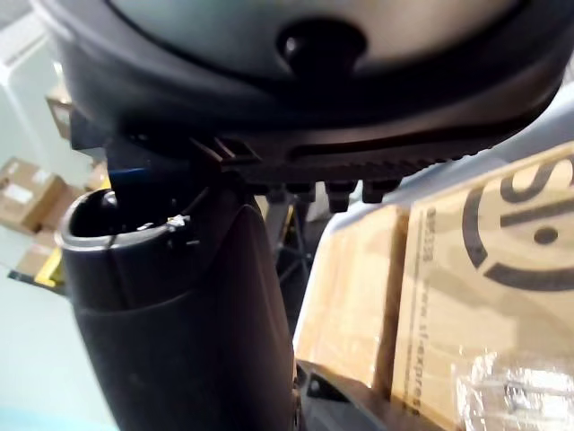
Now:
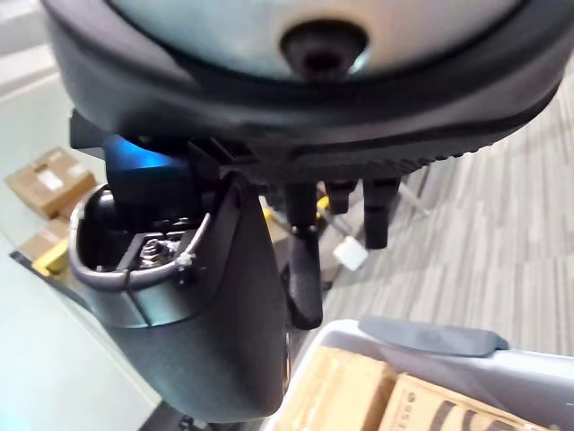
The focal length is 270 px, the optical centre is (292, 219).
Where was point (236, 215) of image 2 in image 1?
moved
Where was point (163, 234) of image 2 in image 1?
moved
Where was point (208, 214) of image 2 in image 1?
moved
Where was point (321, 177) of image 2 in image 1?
on the gripper
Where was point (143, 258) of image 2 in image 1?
moved
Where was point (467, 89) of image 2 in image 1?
on the gripper
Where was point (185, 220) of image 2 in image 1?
moved
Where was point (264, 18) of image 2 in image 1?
moved
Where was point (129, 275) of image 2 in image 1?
on the gripper
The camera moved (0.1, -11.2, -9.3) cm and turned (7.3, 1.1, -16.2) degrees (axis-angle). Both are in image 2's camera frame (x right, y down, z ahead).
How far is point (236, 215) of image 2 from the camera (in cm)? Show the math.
Same point in image 1: it moved, so can't triangulate
Depth ≈ 6.4 cm
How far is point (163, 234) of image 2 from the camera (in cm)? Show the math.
Same point in image 1: it moved, so can't triangulate
Depth ≈ 5.7 cm
